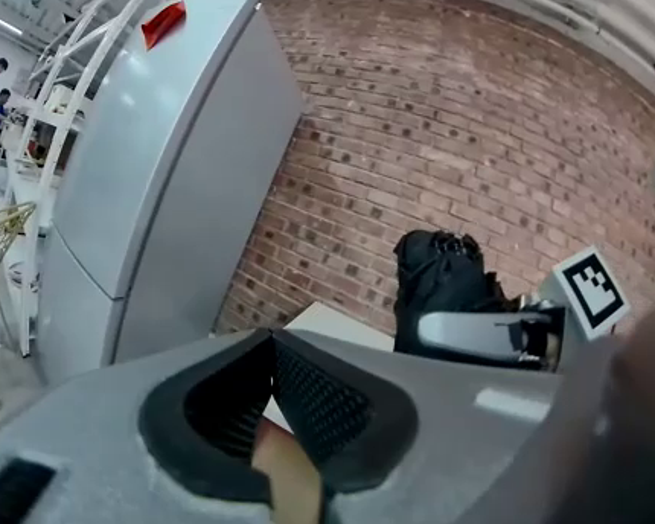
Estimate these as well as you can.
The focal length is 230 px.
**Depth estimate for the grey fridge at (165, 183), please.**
That's 38.0 cm.

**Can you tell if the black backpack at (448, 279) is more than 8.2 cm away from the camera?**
yes

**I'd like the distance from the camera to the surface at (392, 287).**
It's roughly 88.0 cm from the lens.

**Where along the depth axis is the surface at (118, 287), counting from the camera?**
Close to 37.2 cm.

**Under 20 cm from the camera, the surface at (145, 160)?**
no

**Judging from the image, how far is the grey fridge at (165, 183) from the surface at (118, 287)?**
I'd say 25.5 cm.

